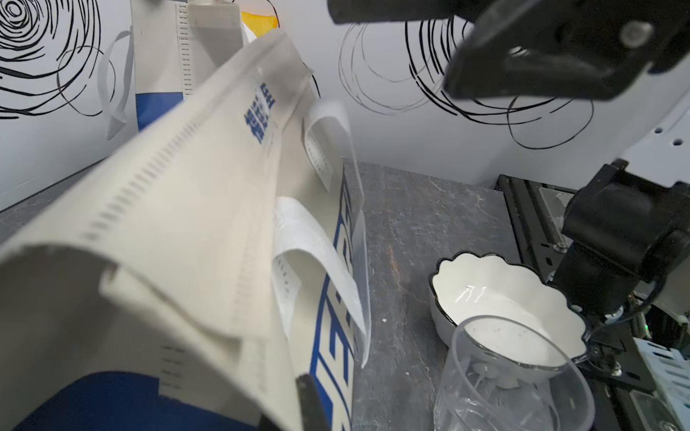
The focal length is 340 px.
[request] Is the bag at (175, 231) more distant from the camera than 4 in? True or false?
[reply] false
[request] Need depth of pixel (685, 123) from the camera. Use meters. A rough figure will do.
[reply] 0.35
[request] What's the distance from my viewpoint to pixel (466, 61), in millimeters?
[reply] 88
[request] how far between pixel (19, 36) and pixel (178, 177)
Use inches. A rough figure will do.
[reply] 25
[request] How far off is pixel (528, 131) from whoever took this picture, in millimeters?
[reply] 664
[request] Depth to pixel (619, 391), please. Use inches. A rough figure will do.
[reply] 14
